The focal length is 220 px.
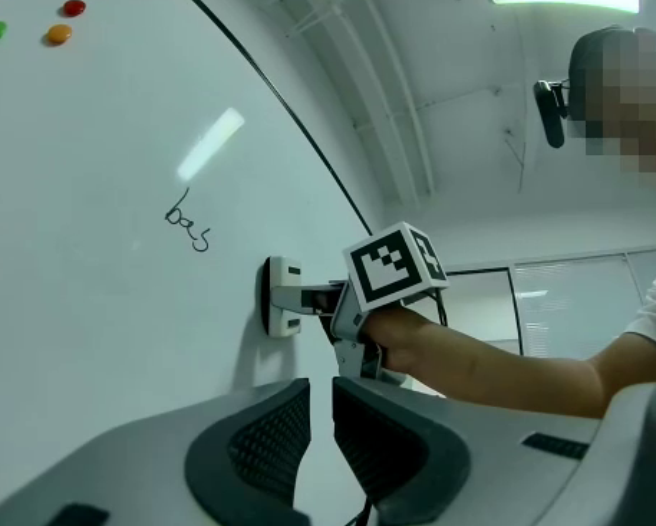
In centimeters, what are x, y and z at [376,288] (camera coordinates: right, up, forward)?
(4.3, -2.2, 18.7)

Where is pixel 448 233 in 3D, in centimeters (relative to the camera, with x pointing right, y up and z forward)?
(133.1, 33.5, 224.1)

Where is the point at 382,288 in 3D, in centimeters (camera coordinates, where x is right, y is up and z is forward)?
(4.7, -2.2, 18.5)

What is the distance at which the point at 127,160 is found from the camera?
154mm

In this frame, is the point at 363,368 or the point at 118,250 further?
the point at 363,368

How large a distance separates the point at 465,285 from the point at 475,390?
2.10 metres

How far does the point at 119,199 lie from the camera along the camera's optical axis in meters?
0.15

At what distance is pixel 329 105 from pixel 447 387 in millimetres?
2000

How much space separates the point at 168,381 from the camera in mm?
163

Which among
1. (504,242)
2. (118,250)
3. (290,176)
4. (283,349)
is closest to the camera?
(118,250)

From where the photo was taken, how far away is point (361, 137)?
214.3cm

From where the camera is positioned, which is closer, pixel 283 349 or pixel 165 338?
pixel 165 338

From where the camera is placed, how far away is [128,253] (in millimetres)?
153

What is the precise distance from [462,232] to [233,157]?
2.49 meters

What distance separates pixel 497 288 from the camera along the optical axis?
1.72m

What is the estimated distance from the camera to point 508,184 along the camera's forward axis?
2.12 metres

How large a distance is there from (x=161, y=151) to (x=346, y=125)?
6.904 feet

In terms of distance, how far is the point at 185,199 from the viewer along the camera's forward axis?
0.21 metres

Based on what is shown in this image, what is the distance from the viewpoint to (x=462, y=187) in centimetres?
237.7

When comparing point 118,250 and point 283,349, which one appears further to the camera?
point 283,349

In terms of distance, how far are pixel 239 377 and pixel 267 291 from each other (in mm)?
119

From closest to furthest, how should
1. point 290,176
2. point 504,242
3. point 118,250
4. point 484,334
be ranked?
1. point 118,250
2. point 290,176
3. point 484,334
4. point 504,242

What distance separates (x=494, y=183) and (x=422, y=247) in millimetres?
2944
